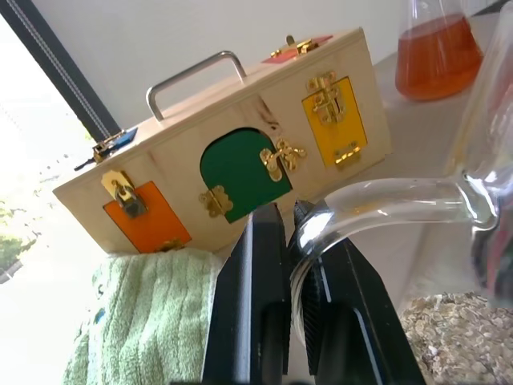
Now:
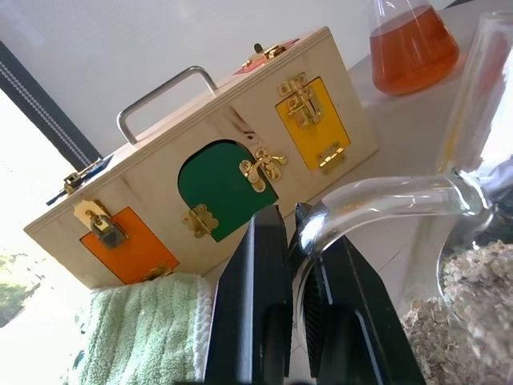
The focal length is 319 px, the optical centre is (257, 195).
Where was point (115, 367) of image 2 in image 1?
[134, 327]
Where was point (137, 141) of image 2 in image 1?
[163, 118]
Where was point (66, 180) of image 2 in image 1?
[95, 148]
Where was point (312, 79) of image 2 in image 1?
[340, 78]
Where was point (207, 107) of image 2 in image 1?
[237, 94]
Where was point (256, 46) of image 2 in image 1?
[289, 38]
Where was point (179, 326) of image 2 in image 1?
[193, 297]
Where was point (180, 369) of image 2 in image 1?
[197, 335]
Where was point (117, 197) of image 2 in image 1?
[142, 171]
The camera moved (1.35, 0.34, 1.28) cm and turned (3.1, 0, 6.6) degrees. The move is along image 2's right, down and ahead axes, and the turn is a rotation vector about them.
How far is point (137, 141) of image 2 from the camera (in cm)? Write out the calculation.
In image 1: (163, 118)
Lens distortion: small
Corrected for the turn = (163, 118) rotated by (-3.1, 0, -6.6) degrees = (157, 147)
Disparity in x = 157 - 137 = 20 px
Pixels from centre = 157 - 257 = -100 px
Depth = (focal length * move right - pixels from centre * move ahead) / disparity = (319 * 1.35 - (-100) * 1.28) / 20 = (430.65 - (-128)) / 20 = 558.65 / 20 = 27.9 cm
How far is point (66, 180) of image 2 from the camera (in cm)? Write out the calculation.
In image 1: (95, 148)
Lens distortion: small
Corrected for the turn = (95, 148) rotated by (-3.1, 0, -6.6) degrees = (92, 184)
Disparity in x = 92 - 66 = 26 px
Pixels from centre = 92 - 257 = -165 px
Depth = (focal length * move right - pixels from centre * move ahead) / disparity = (319 * 1.35 - (-165) * 1.28) / 26 = (430.65 - (-211.2)) / 26 = 641.85 / 26 = 24.7 cm
